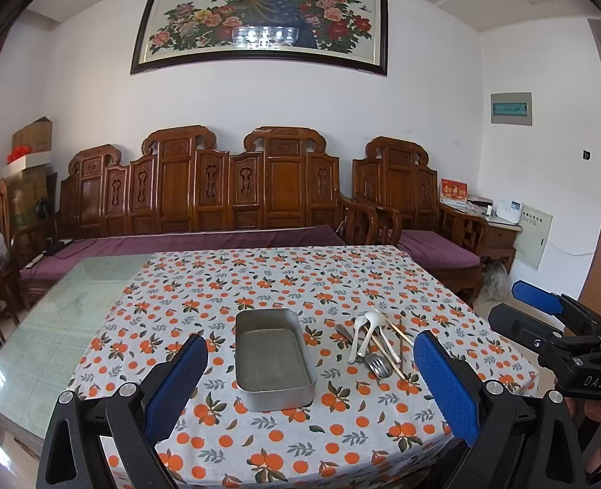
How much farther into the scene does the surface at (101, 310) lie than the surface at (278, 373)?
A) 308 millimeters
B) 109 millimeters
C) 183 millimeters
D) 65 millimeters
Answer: B)
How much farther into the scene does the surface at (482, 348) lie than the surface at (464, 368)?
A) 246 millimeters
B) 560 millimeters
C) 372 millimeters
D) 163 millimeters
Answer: C)
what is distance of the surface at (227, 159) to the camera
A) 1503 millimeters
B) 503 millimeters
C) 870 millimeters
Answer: A)
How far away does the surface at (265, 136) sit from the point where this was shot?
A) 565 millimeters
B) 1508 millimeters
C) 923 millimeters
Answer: B)
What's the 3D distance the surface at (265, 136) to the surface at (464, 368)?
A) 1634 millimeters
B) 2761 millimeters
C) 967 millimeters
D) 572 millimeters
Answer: A)
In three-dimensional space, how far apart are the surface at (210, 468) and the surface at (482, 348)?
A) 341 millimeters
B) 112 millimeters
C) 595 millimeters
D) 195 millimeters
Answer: C)
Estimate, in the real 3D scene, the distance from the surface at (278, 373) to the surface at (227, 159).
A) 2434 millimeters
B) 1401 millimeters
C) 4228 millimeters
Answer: B)
